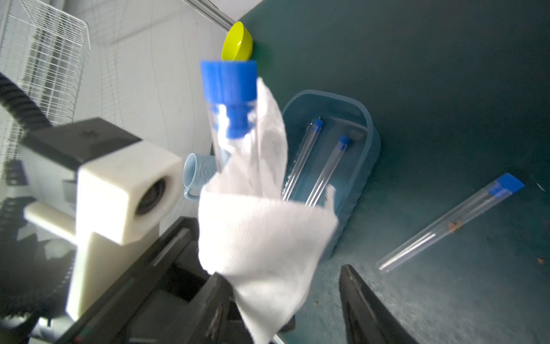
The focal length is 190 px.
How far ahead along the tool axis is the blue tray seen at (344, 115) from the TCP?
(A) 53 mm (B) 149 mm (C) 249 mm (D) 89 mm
C
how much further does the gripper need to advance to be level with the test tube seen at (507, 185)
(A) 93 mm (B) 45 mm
A
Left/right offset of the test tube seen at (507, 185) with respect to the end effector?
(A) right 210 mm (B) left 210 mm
A
